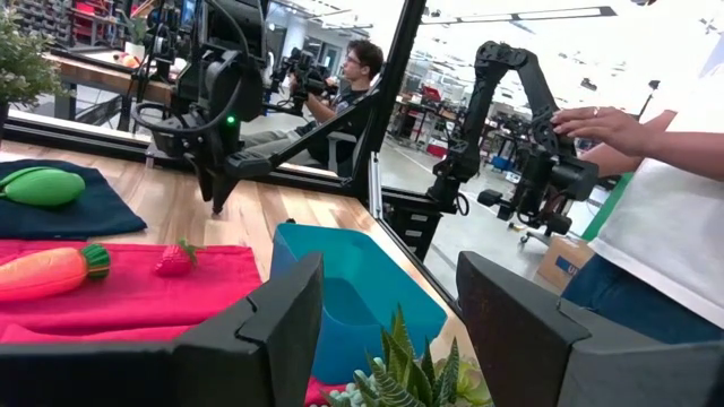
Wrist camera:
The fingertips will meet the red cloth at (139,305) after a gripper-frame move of 21.3 cm to the left, 14.0 cm down and 18.1 cm forward.
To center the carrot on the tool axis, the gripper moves 27.4 cm to the left and 9.9 cm down.
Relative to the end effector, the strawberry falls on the left.
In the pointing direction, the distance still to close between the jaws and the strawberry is 24.7 cm.
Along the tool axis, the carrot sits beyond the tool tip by 16.9 cm.
